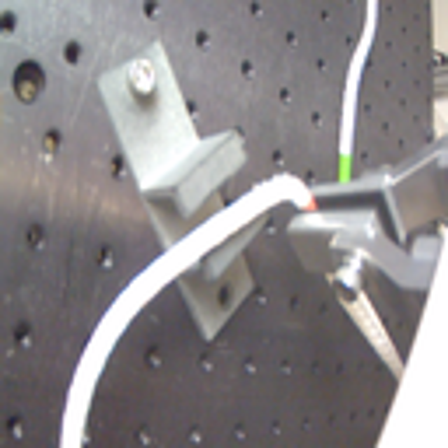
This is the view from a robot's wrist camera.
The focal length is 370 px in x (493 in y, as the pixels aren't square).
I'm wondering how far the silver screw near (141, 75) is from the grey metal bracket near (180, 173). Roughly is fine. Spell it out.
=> Three centimetres
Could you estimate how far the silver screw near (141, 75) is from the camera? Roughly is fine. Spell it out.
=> Twelve centimetres
